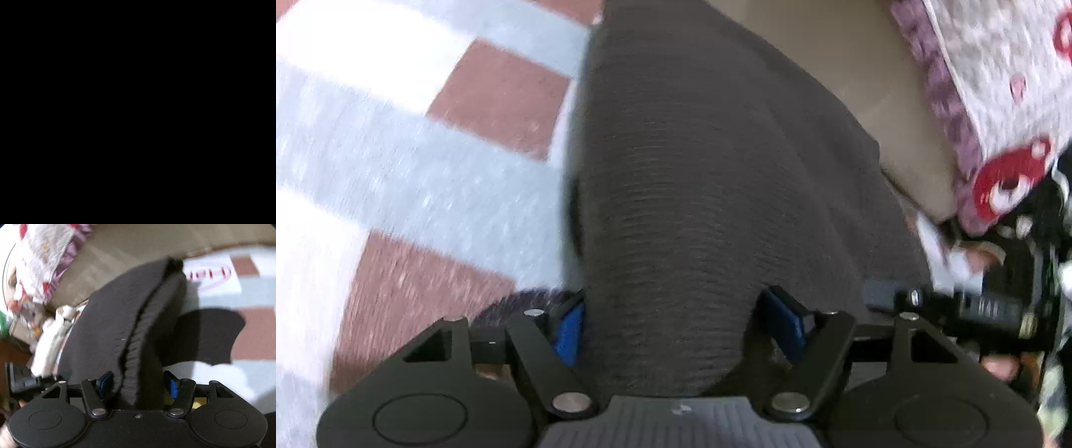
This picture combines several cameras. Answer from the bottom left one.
[request] Depth of the floral quilt at x=45, y=257 from the viewer? Tell me briefly.
[reply] Roughly 34.7 cm from the viewpoint.
[request] distance from camera to the spot at pixel x=89, y=253? Tell me briefly.
[reply] I'd say 33.8 cm.
[request] Camera distance of the spot at pixel x=48, y=262? Tell me briefly.
[reply] Approximately 37.5 cm.
[request] I want to know how far the spot at pixel x=219, y=307 is from the camera. Tell me briefly.
[reply] The spot at pixel x=219, y=307 sits about 15.8 cm away.
[request] What is the direct line distance between the floral quilt at x=45, y=257 and the spot at pixel x=231, y=349? Tell me briefly.
[reply] 60.9 cm or so.
[request] Give me the range from the camera to the spot at pixel x=66, y=244. Tell me briefly.
[reply] The spot at pixel x=66, y=244 sits about 29.2 cm away.
[request] Tell me which of the spot at pixel x=116, y=247 and the spot at pixel x=211, y=347 is more distant from the lens. Tell me briefly.
[reply] My answer is the spot at pixel x=116, y=247.
